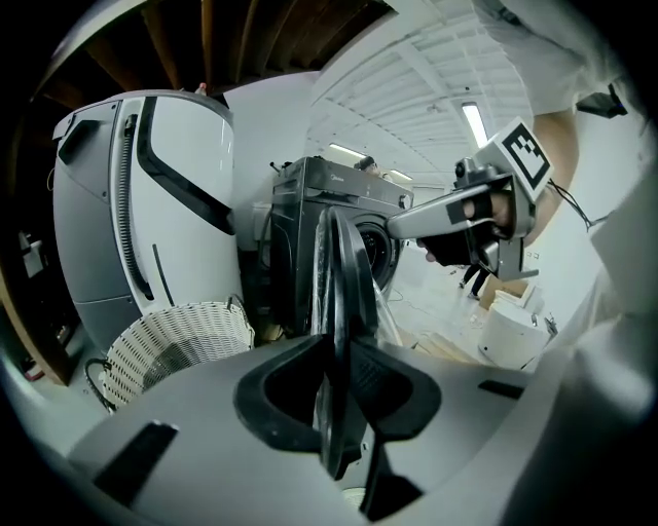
Prompt: Could you estimate how far point (378, 276) is from the camera?
Response: about 80 centimeters

Prompt: I'd like the distance from the camera to point (424, 185).
Response: about 504 centimeters

Prompt: What's the camera depth reading for point (220, 194)?
Response: about 41 centimeters

Prompt: From the camera, how far is point (391, 279)?
Response: about 85 centimeters

Prompt: What's the camera-distance offset of point (397, 149) beyond point (385, 134)?
Response: about 55 centimeters

Prompt: Point (409, 141) is less than 100 centimeters from camera, true?
Response: nope

